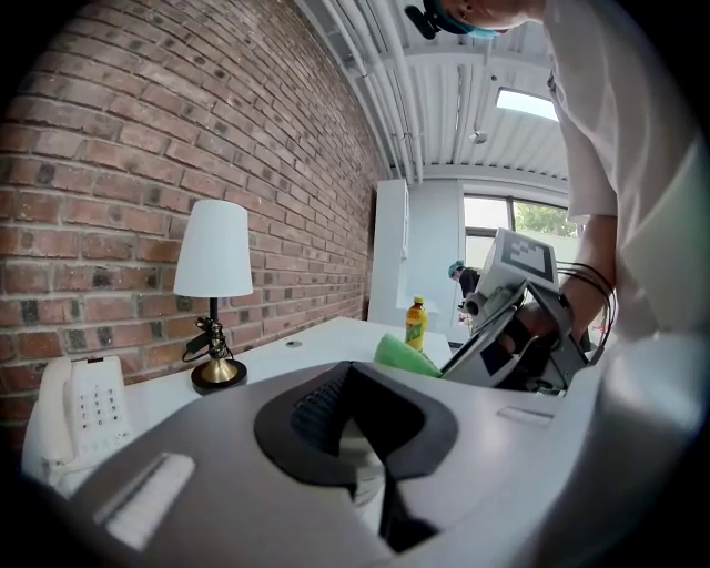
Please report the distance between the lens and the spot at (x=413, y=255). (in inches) 103.3
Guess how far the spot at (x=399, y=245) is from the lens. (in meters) 1.440
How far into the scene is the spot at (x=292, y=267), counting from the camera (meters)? 0.661
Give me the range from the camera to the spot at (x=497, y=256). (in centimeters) 11.7
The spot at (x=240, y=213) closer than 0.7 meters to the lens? Yes.
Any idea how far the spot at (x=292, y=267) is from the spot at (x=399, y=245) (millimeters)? 1060
